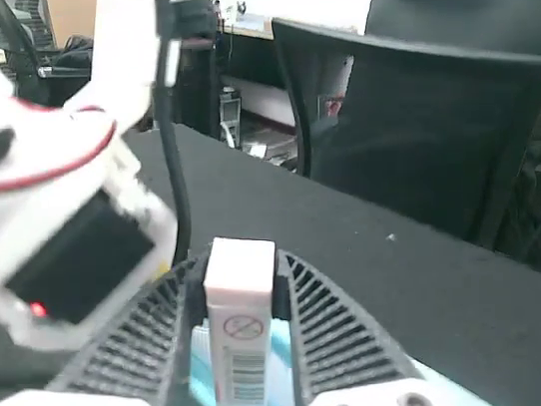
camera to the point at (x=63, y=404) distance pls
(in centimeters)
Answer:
Roughly 7.5 centimeters from the viewpoint.
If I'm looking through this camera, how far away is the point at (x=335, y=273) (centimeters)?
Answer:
39.0 centimeters from the camera.
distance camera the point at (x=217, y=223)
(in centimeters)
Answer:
The camera is 44.7 centimeters from the point at (x=217, y=223).
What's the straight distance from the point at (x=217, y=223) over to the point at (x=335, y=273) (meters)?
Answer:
My estimate is 0.130 meters.
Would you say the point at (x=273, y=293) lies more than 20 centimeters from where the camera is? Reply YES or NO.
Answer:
NO
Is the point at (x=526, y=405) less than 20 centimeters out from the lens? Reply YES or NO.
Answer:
NO
